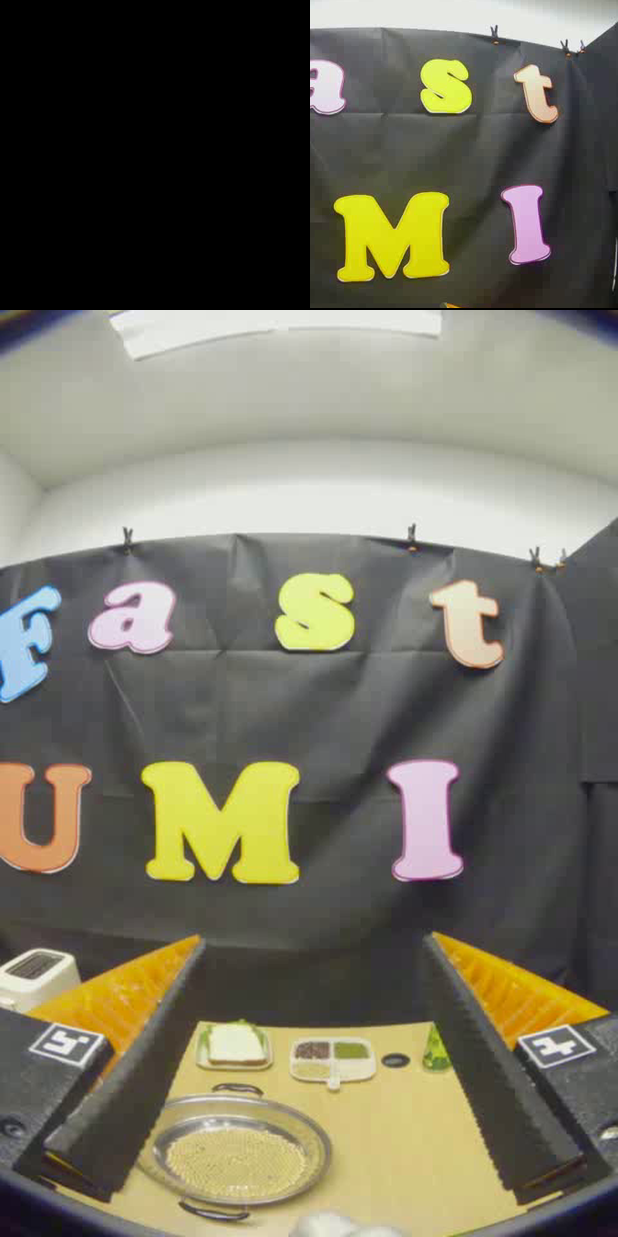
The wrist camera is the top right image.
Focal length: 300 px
Query: Find the distance between pixel x=416, y=47 and the camera.
[A] 67.5 cm
[B] 44.3 cm
[C] 156.4 cm
[D] 102.7 cm
Result: D
Query: Measure how far pixel x=463, y=119 and pixel x=413, y=143 are from each other.
[A] 37.0 cm
[B] 20.4 cm
Result: B
Query: Could you figure out which of pixel x=515, y=265 and pixel x=383, y=17 is farther away?
[A] pixel x=383, y=17
[B] pixel x=515, y=265
Result: A
Query: What's the distance between pixel x=416, y=47 and pixel x=535, y=247?
[A] 158.1 cm
[B] 90.0 cm
Result: B
Query: What depth does the camera see pixel x=535, y=247 at?
[A] 93.3 cm
[B] 241.5 cm
[C] 150.1 cm
Result: A
